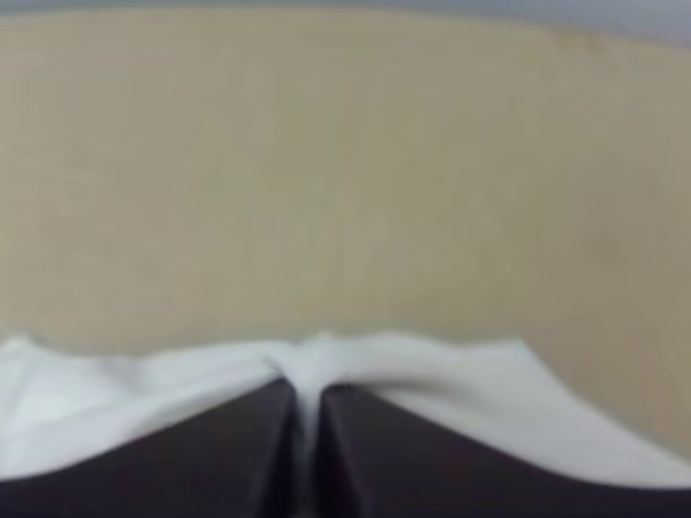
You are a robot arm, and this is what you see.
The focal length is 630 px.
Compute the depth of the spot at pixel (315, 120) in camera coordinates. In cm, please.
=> 31.4 cm
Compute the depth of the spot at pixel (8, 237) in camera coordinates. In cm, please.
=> 26.0 cm
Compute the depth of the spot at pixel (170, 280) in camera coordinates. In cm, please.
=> 25.9 cm
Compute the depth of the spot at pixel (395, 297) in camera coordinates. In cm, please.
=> 26.6 cm
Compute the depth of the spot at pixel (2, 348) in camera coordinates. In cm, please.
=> 23.3 cm
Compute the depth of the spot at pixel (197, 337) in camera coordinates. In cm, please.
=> 24.7 cm
